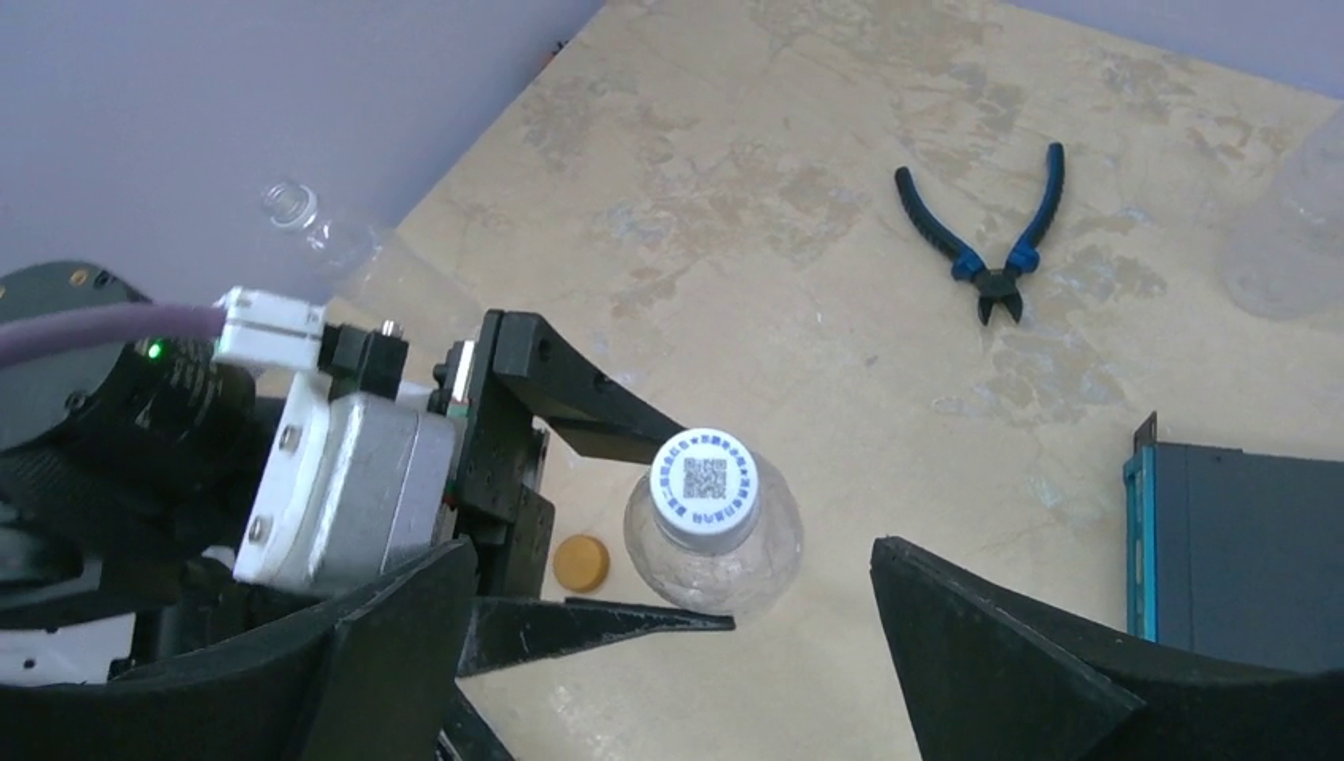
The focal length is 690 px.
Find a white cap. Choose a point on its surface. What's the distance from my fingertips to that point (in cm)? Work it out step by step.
Where the fingertips would meet: at (673, 558), depth ~ 14.6 cm
White cap: at (702, 479), depth ~ 18.2 cm
Forward = object depth - fingertip depth = 18.2 - 14.6 = 3.6 cm
Right of the fingertips ~ 0.7 cm
Down from the fingertips ~ -1.2 cm
Distance = sqrt(forward**2 + right**2 + down**2) = sqrt(3.6**2 + 0.7**2 + (-1.2)**2) = 3.9 cm
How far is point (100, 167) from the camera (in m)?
0.525
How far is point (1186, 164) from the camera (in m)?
0.480
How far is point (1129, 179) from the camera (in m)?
0.488
